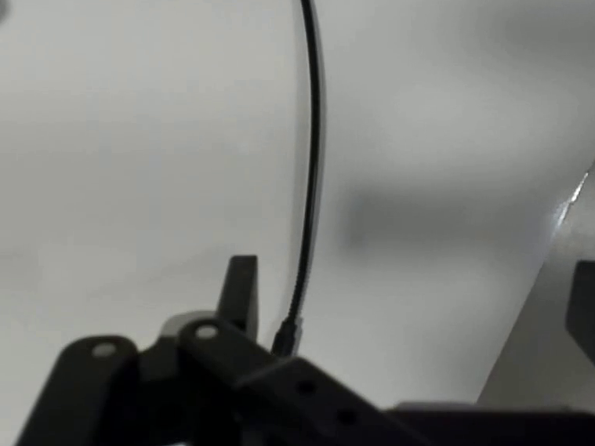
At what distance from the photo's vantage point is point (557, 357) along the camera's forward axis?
0.904 feet

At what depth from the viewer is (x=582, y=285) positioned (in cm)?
15.3

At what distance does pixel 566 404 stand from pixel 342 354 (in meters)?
0.118

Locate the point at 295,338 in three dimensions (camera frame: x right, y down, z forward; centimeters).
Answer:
(-0.1, 4.9, 24.4)

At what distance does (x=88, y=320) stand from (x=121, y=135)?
2.94 inches

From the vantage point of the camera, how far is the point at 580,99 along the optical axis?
0.275 m

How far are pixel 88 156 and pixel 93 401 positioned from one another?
154mm

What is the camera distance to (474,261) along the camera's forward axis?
0.264 metres

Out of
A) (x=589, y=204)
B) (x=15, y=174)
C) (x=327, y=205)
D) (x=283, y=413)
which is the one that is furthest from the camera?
(x=589, y=204)

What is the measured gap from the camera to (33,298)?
0.743 ft

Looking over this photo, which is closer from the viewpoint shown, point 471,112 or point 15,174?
point 15,174

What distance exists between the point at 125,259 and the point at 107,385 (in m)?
0.140

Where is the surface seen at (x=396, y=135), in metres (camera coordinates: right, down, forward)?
(0.044, -0.039, 0.256)

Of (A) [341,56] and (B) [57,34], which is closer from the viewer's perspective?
(B) [57,34]

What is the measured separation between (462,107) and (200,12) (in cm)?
12.3

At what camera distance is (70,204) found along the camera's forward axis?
22.9cm

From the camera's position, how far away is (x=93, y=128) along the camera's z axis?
23.0 centimetres

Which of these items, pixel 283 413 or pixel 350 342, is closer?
pixel 283 413

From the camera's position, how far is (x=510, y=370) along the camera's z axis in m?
0.269

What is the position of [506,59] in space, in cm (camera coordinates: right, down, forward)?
(9.8, -7.7, 26.6)

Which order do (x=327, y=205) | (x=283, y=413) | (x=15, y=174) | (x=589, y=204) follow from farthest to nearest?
(x=589, y=204), (x=327, y=205), (x=15, y=174), (x=283, y=413)

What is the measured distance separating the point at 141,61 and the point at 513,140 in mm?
170

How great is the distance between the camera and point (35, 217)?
0.742ft
